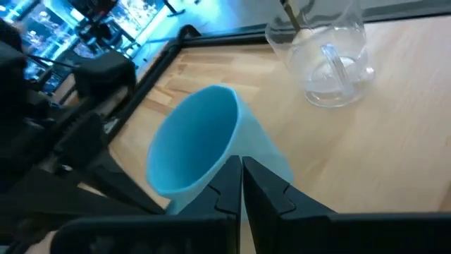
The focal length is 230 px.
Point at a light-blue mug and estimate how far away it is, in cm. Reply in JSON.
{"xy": [210, 130], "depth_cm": 20.6}
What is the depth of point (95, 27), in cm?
364.9
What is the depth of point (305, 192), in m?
0.193
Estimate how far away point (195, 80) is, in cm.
53.1
